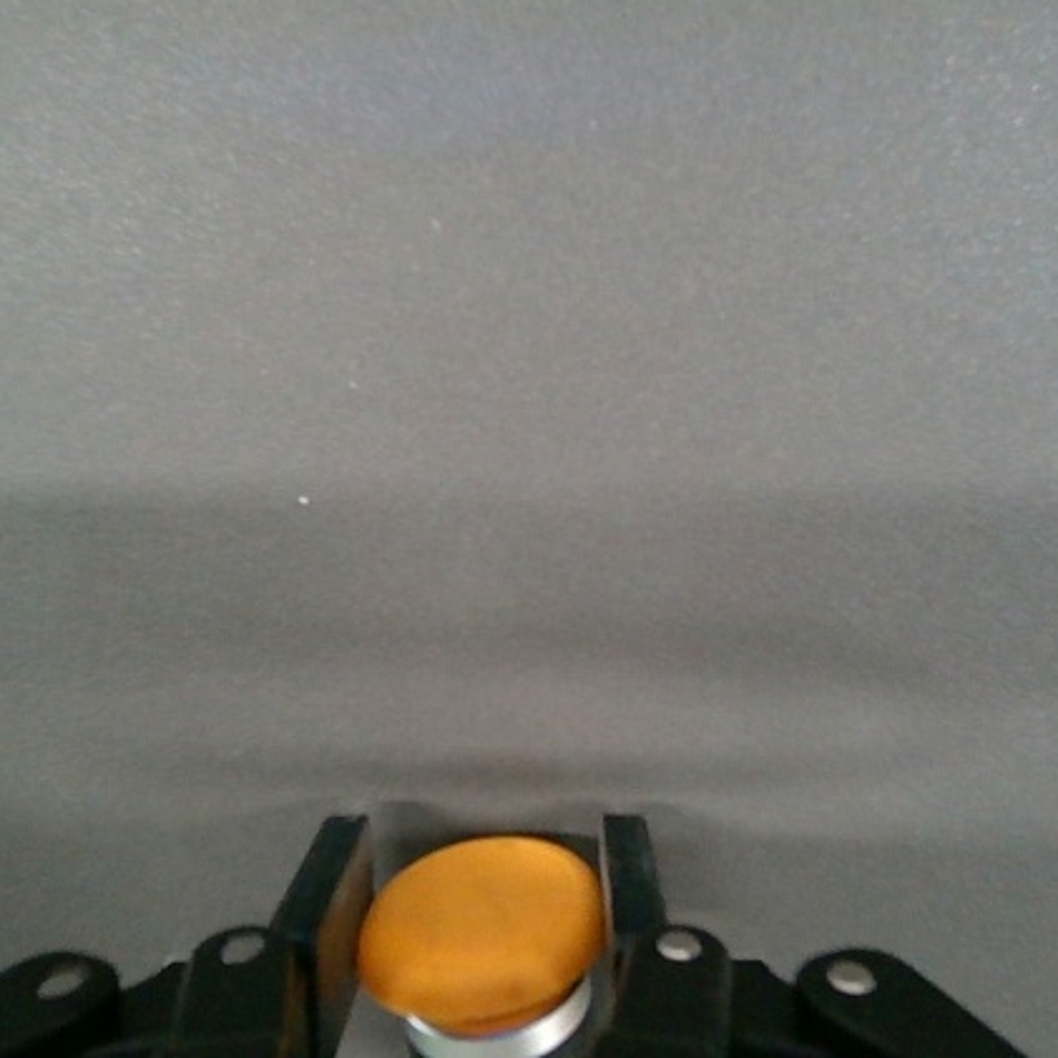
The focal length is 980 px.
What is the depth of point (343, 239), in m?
0.148
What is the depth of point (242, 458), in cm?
15.5
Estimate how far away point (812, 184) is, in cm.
14.2
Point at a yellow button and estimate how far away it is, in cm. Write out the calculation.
Pixel: (483, 933)
Edge pixels: (481, 840), (481, 1034)
Size in pixels = 1034 - 840 = 194 px
True size ≈ 2.9 cm
Distance = focal length * true size / size in pixels = 980 * 2.9 / 194 = 14.6 cm
